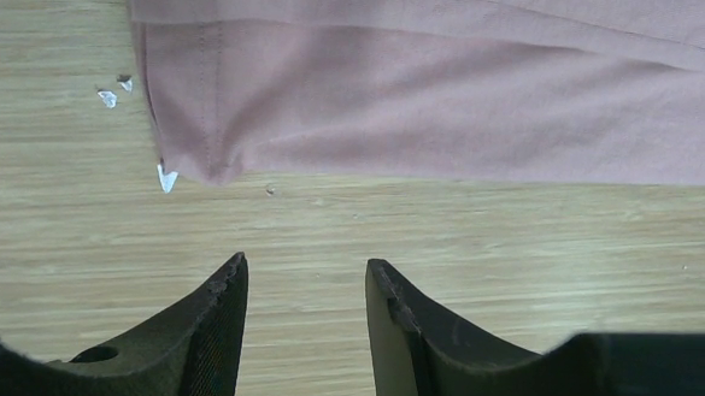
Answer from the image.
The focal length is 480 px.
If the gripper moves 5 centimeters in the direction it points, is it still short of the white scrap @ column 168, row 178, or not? Yes.
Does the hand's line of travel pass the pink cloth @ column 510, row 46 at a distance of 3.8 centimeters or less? No.
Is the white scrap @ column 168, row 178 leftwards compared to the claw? Yes.
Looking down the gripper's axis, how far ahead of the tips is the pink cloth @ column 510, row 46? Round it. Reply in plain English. The approach-axis offset between the TCP and the pink cloth @ column 510, row 46 is 4 inches.
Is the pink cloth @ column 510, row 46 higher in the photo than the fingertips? Yes.
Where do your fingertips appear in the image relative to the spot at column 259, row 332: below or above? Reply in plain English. The fingertips appear above the spot at column 259, row 332 in the image.
